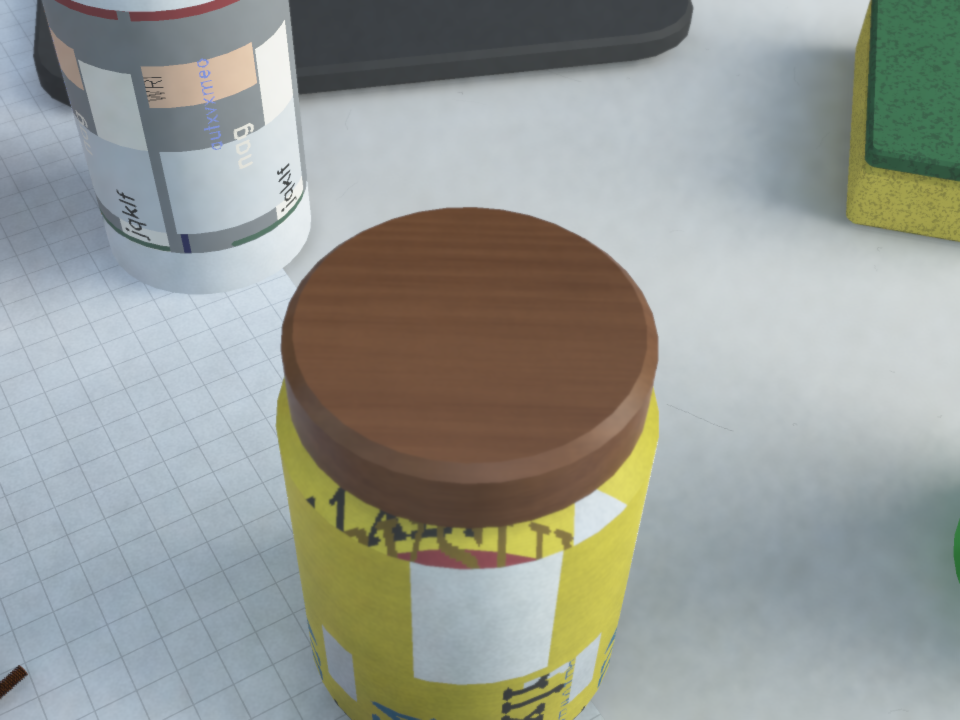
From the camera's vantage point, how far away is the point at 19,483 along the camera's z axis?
0.903 ft

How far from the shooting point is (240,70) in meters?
0.28

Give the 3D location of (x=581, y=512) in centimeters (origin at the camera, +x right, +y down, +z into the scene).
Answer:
(1.5, 2.3, 18.0)

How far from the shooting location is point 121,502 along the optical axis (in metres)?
0.27

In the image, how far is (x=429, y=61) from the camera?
0.38 m

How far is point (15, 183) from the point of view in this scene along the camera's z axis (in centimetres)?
34.7

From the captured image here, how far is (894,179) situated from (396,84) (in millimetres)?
158

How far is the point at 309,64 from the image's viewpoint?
0.38 m

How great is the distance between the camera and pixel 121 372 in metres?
0.30

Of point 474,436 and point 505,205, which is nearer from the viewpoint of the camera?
point 474,436

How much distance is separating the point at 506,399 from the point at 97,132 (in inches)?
6.31

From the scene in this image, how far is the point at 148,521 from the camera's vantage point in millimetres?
269

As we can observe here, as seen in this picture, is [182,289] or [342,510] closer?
[342,510]

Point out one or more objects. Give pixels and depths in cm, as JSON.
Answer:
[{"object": "jar", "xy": [466, 463], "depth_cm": 16.4}]

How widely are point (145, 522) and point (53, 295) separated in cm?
8.2

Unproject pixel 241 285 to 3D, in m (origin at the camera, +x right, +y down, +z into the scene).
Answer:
(-0.064, -0.020, 0.320)

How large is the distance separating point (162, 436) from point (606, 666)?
121 millimetres

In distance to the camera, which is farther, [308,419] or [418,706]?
[418,706]
